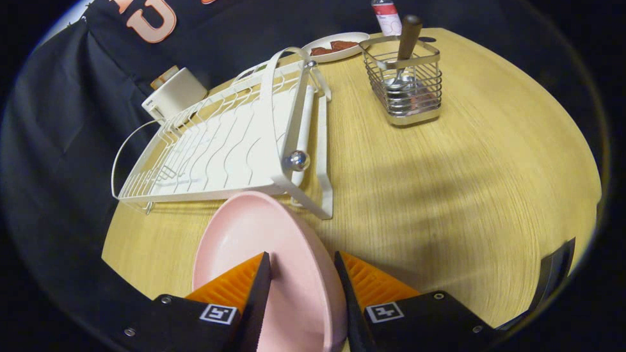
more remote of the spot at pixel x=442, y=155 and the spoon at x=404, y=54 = the spot at pixel x=442, y=155
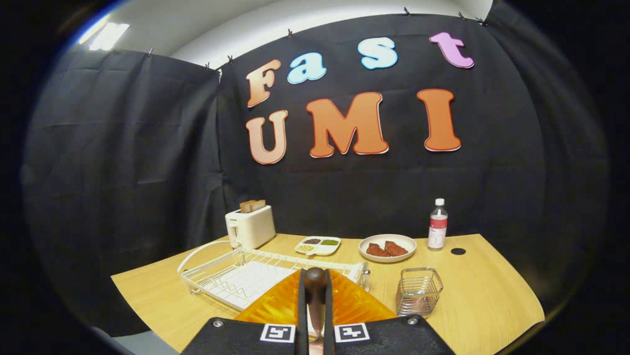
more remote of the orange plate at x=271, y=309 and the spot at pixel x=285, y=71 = the spot at pixel x=285, y=71
